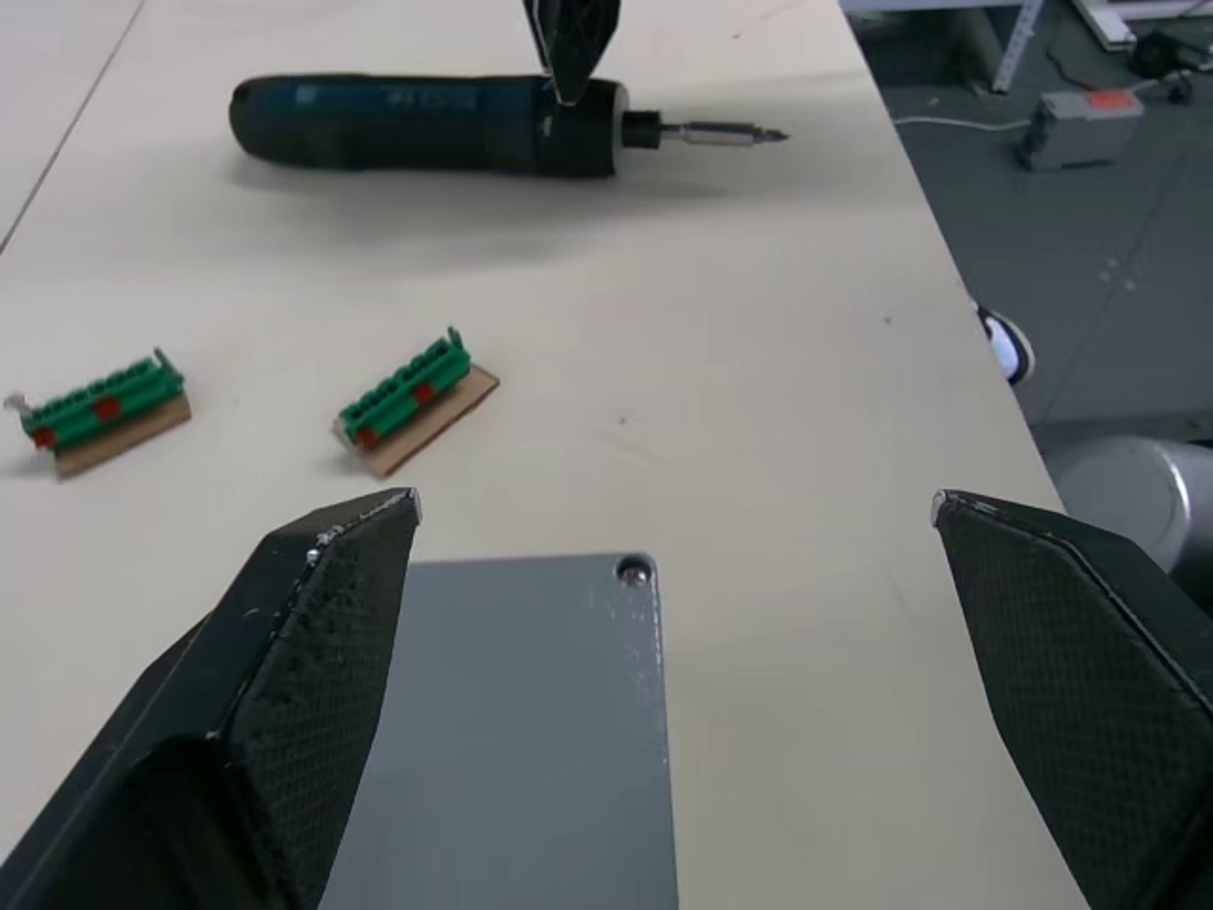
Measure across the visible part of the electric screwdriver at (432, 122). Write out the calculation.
Actual size ≈ 23.6 cm
Edge pixels: (229, 116), (783, 134)
Apparent size = √((783 − 229)² + (134 − 116)²) = 554 px
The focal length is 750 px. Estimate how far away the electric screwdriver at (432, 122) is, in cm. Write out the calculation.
Depth = focal length × actual size / apparent size = 750 × 23.6 / 554 = 31.9 cm
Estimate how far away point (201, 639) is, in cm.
6.1
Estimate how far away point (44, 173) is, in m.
0.343
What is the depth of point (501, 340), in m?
0.264
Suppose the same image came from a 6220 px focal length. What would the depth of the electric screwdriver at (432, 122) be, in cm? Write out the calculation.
Depth = focal length × actual size / apparent size = 6220 × 23.6 / 554 = 265.0 cm
